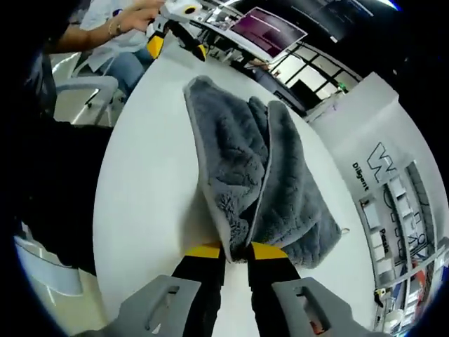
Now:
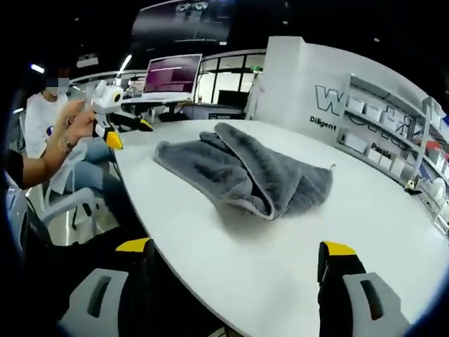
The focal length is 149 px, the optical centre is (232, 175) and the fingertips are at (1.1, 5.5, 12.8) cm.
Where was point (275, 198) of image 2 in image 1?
[260, 238]
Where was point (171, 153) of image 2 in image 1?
[206, 93]
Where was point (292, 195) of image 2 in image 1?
[287, 244]
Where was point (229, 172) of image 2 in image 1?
[245, 159]
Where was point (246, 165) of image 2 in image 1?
[269, 165]
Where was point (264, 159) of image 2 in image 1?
[294, 174]
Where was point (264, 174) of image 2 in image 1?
[278, 193]
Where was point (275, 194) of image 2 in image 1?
[267, 230]
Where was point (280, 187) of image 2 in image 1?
[280, 227]
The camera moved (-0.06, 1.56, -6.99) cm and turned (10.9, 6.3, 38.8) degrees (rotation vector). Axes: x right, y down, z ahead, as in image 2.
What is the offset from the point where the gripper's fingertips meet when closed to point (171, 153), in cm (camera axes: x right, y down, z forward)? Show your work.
Match in image 1: (206, 93)
Lens distortion: too large to triangulate
Depth by eye ≈ 31.1 cm
Right of the camera ≈ -13.7 cm
Down from the camera ≈ -5.0 cm
From the fingertips = (right, down, depth) - fingertips = (-13.7, -5.0, 31.1) - (1.1, 5.5, 12.8) = (-14.8, -10.5, 18.3) cm
Is that point where the fingertips would close? no
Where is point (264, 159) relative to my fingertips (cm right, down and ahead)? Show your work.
Match in image 1: (294, 174)
Lens distortion: small
Without the rotation = (294, 174) rotated by (-10.9, -6.3, -38.8) degrees = (272, 168)
Parallax in y = 168 - 159 = 9 px, too small to triangulate
Depth by eye ≈ 27.8 cm
Right of the camera ≈ 6.1 cm
Down from the camera ≈ -3.2 cm
From the fingertips = (right, down, depth) - fingertips = (6.1, -3.2, 27.8) - (1.1, 5.5, 12.8) = (5.0, -8.7, 15.0) cm
Is that point where the fingertips would close? no
